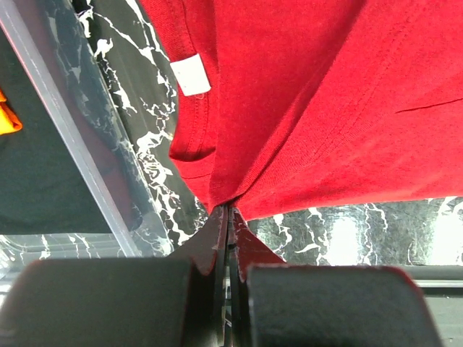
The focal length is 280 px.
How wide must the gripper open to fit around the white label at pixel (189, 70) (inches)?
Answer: 0.8 in
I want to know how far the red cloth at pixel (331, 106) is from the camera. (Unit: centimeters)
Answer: 18.2 cm
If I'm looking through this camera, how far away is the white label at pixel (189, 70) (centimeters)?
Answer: 19.4 cm
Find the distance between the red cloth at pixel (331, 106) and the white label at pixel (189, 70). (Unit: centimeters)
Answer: 9.9 cm
